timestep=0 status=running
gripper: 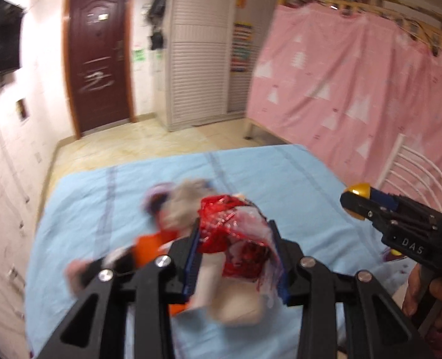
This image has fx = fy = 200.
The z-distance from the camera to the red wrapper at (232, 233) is 9.3 cm.
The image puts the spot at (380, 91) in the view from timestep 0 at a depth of 87.8 cm.
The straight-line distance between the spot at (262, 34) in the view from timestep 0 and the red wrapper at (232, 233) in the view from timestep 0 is 281.7 cm.
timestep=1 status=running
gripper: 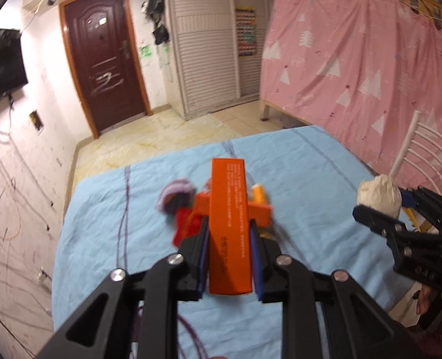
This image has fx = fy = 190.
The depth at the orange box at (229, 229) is 10.6 cm.
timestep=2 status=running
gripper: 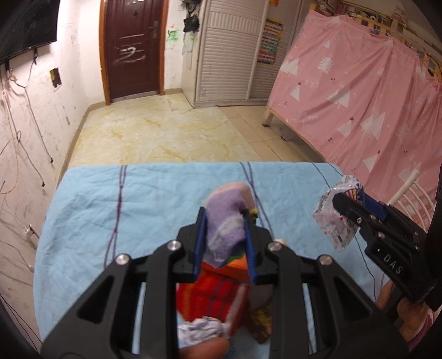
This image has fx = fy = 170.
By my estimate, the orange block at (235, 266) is 15.1 cm from the camera.
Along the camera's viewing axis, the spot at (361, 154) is 97.3 cm out.
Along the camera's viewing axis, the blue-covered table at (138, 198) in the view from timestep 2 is 21.6 cm out.
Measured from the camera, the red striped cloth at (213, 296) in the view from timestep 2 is 13.4 cm away.
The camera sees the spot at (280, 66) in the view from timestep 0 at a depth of 147.2 cm.
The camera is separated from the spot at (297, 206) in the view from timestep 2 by 25.2 cm.
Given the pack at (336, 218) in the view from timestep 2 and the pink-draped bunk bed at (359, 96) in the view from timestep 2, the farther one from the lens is the pink-draped bunk bed.
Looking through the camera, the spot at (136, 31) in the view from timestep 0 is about 168.9 cm away.
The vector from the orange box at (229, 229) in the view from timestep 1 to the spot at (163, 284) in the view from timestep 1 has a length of 5.3 cm.
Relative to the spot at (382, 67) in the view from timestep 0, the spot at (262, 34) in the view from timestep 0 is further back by 122.8 cm.
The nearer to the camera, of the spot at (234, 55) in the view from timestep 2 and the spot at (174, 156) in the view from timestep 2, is the spot at (174, 156) in the view from timestep 2.
